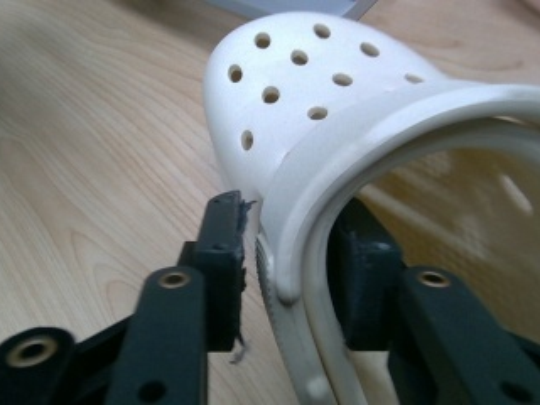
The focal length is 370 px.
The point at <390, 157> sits 80 mm from the camera.
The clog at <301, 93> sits 112 mm from the camera.
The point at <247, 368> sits 155 mm from the camera.
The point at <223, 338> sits 77 mm from the camera.
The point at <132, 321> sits 59 mm from the camera.
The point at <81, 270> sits 199 mm from the camera.
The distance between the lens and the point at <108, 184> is 224 mm.
